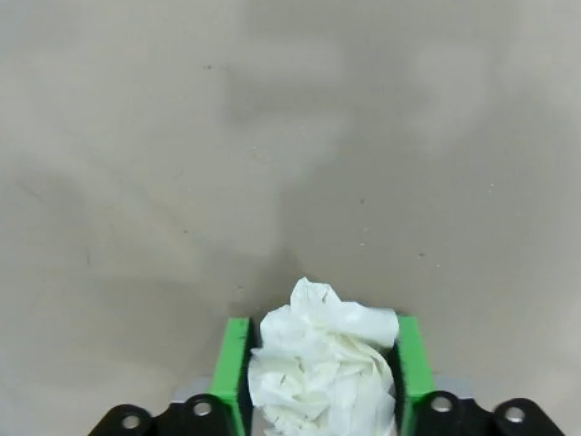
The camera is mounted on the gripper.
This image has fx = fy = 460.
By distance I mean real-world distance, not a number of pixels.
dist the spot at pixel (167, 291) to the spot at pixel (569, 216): 137 mm
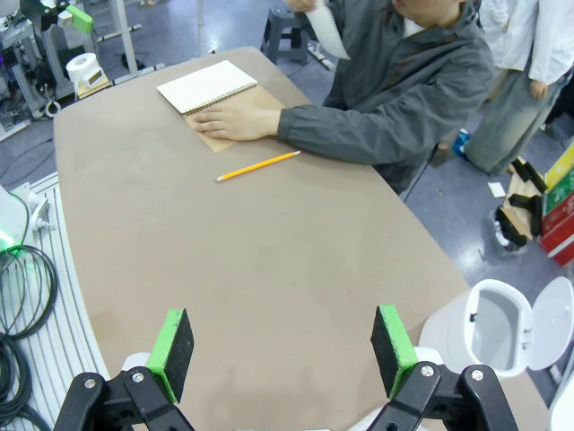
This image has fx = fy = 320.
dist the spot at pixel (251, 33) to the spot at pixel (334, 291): 2793 mm
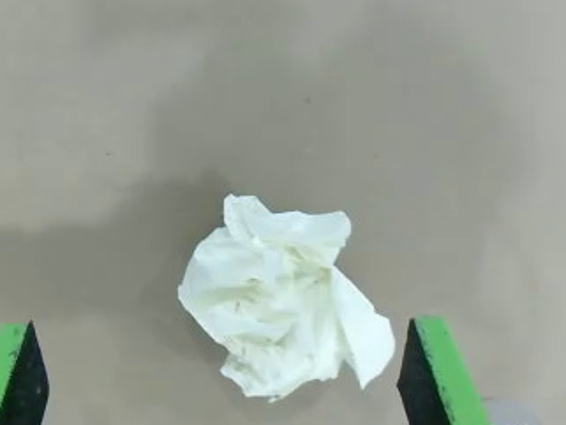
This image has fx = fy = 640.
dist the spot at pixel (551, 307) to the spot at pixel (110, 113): 158 mm
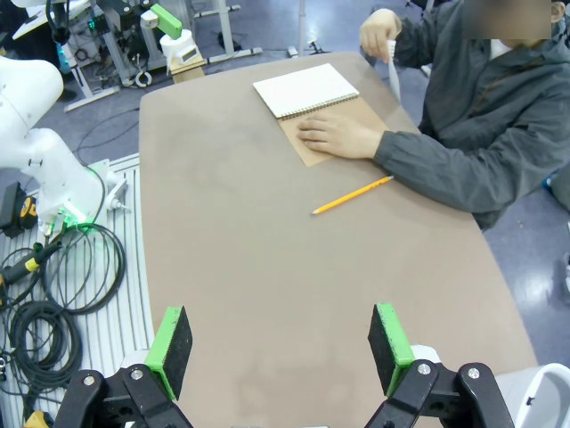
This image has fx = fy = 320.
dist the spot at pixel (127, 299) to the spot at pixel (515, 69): 911 mm
